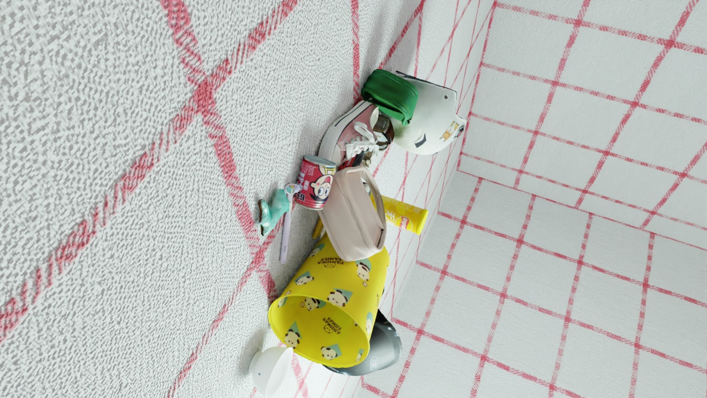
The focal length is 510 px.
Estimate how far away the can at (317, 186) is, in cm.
98.9
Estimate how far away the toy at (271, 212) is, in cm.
89.7
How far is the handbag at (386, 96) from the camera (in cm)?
118.5
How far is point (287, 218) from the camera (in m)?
0.99
